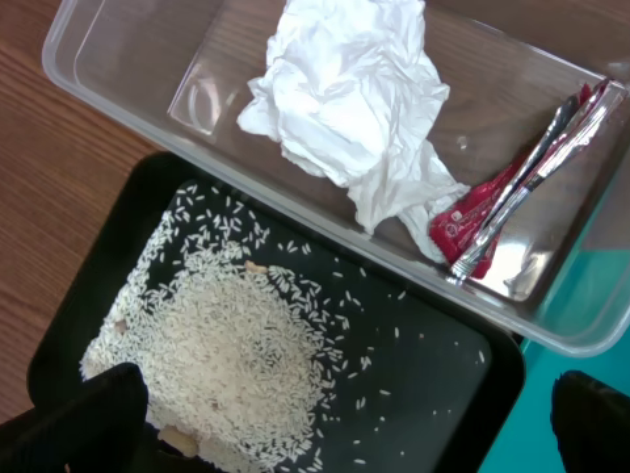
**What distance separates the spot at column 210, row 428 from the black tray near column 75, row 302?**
It's about 12.5cm.

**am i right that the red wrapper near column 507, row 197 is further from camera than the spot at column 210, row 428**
no

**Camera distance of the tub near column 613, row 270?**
19.0cm or so.

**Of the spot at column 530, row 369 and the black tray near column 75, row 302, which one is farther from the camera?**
That's the black tray near column 75, row 302.

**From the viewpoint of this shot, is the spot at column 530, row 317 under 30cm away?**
yes

